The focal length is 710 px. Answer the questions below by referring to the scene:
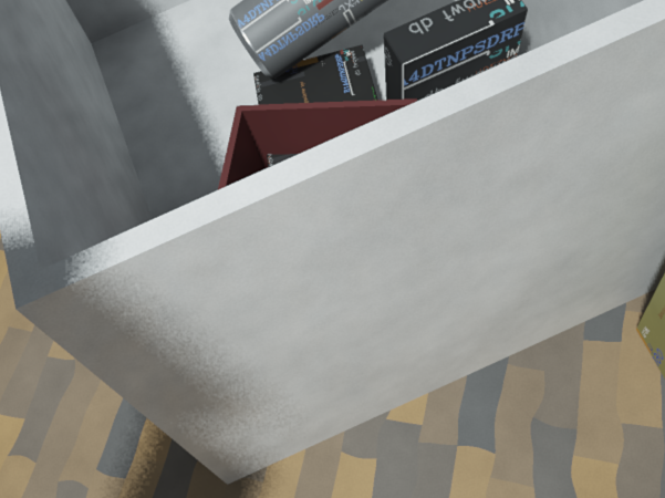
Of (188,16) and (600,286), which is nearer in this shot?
(600,286)

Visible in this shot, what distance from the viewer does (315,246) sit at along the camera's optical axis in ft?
0.78

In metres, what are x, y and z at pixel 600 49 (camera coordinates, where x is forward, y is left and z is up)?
(0.216, -0.078, 0.059)

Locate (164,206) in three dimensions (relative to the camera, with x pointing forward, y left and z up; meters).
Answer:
(0.489, 0.116, 0.030)

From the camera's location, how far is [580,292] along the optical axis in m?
0.37

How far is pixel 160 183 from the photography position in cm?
50.0

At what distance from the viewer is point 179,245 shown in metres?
0.21

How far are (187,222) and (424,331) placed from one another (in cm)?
15.5

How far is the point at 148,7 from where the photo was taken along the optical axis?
586mm

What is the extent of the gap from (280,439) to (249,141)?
0.604ft

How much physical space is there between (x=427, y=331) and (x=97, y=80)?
0.34m

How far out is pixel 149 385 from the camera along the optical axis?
10.46 inches

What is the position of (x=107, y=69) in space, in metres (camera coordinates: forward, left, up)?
(0.570, 0.181, 0.145)

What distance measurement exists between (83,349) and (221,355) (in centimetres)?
5.7

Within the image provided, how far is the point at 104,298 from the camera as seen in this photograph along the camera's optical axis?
21.3 cm

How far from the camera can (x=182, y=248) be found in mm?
209

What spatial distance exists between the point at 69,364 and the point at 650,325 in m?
0.34

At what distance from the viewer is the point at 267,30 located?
450 mm

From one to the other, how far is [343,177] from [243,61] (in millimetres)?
364
